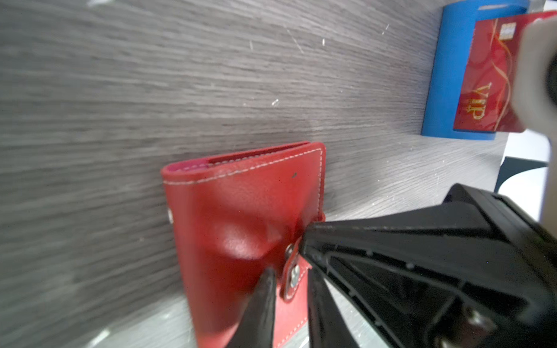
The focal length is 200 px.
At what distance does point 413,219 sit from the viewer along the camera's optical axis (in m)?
0.085

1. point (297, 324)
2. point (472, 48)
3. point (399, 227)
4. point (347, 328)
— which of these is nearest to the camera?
point (347, 328)

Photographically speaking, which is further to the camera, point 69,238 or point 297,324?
point 297,324

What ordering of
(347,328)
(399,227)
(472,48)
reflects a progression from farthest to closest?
(472,48)
(399,227)
(347,328)

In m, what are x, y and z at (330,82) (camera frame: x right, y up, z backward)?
(0.030, 0.049, -0.112)

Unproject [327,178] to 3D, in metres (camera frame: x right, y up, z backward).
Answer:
(0.031, -0.002, -0.129)

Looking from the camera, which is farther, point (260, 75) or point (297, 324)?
point (297, 324)

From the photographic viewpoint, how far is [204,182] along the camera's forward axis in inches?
2.55

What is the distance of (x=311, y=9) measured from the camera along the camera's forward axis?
9.5 centimetres

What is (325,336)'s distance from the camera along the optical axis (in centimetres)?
6.1

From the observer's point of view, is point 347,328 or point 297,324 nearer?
point 347,328

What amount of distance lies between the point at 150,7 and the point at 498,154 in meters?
0.633

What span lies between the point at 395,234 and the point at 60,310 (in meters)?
0.122

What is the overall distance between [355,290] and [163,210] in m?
0.090

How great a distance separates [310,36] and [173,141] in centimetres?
7.9

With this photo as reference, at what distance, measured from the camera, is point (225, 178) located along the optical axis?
0.069 m

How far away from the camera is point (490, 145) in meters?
0.366

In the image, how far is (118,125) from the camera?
0.067 meters

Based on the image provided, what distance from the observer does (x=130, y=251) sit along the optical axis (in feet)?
0.255

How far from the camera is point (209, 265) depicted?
7.3 centimetres

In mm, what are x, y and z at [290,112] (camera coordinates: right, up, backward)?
(6, 30, -102)

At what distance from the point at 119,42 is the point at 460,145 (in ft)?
1.169
